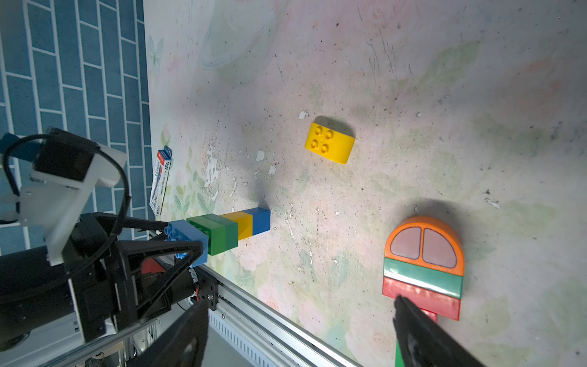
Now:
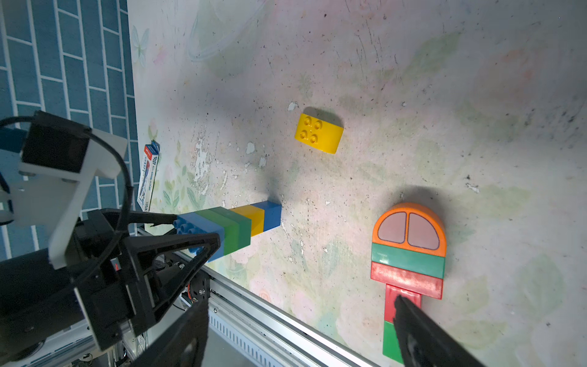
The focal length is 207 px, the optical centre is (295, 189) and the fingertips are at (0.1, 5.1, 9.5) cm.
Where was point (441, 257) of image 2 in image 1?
[458, 276]
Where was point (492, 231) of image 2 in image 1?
[515, 250]
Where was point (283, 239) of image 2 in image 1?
[291, 248]
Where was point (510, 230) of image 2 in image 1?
[534, 249]
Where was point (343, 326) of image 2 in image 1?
[352, 341]
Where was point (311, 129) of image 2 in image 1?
[322, 139]
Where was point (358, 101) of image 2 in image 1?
[371, 111]
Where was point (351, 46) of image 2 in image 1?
[363, 55]
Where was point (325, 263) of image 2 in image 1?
[335, 275]
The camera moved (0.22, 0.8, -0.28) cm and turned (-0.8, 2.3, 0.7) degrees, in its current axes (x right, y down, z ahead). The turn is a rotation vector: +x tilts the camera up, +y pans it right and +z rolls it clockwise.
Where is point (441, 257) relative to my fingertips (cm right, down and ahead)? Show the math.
Match in image 1: (458, 276)
Lens distortion: small, but non-square pixels can throw off triangulation
Depth by eye ≈ 17.8 cm
Right of the camera ≈ 12.5 cm
Down from the camera ≈ 5.4 cm
Offset = (right, down, depth) − fingertips = (12.5, 5.4, 17.8) − (0.1, 5.1, 9.5) = (12.4, 0.3, 8.3) cm
Would the fingertips close on that exact spot? no
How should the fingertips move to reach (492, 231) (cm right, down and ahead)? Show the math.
Match in image 1: (515, 250)
Lens distortion: small, but non-square pixels can throw off triangulation
Depth by eye ≈ 18.2 cm
Right of the camera ≈ 17.3 cm
Down from the camera ≈ 3.4 cm
Offset = (right, down, depth) − fingertips = (17.3, 3.4, 18.2) − (0.1, 5.1, 9.5) = (17.2, -1.7, 8.7) cm
Would the fingertips close on that exact spot? no
